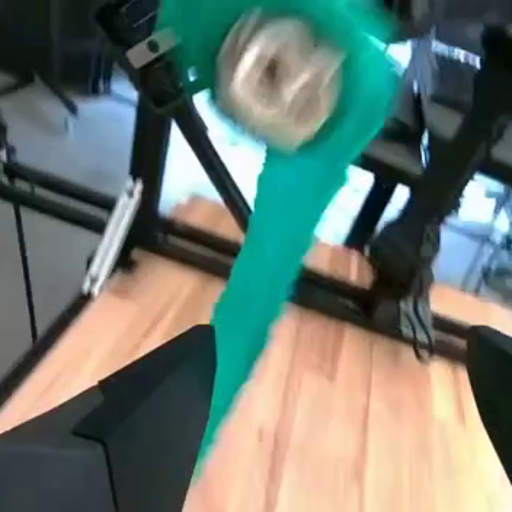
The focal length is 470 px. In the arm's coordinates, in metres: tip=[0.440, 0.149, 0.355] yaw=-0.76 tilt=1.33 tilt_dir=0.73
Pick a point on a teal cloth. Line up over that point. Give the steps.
Teal cloth: pixel (354, 35)
Going straight down, the gripper lands: below the image
Offset right in the image ≈ -0.010 m
Offset up in the image ≈ 0.084 m
Image right, in the arm's axes = (cos(yaw), sin(yaw)) = (cos(-0.76), sin(-0.76)) = (0.725, -0.689)
Image up, in the arm's axes = (-sin(yaw), cos(yaw)) = (0.689, 0.725)
Move = offset right × image right + offset up × image up = -0.010 × (0.725, -0.689) + 0.084 × (0.689, 0.725) = (0.051, 0.068) m
Goal = tip + move = (0.440, 0.149) + (0.051, 0.068) = (0.491, 0.217) m
Distance to move = √(0.051² + 0.068²) = 0.085 m
Lined up already (within 0.02 m)? 0.085 ≥ 0.02, so no
